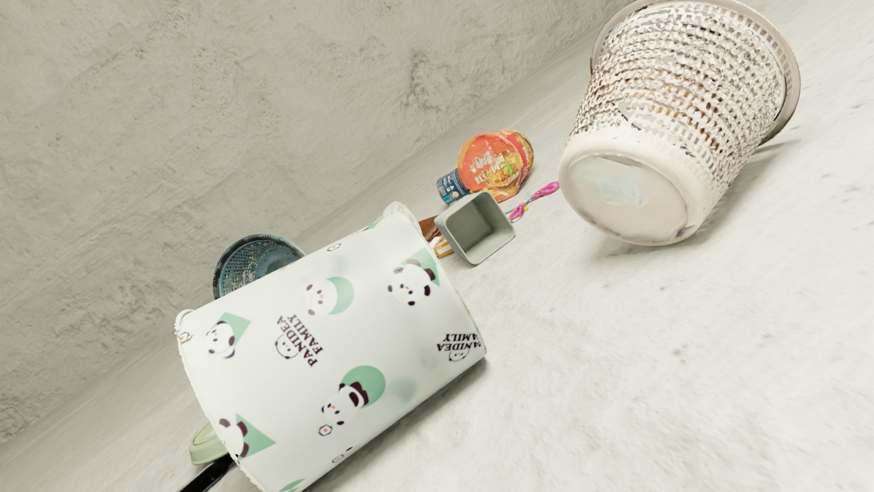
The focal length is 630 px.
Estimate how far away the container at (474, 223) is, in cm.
102.1
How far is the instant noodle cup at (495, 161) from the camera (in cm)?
124.6
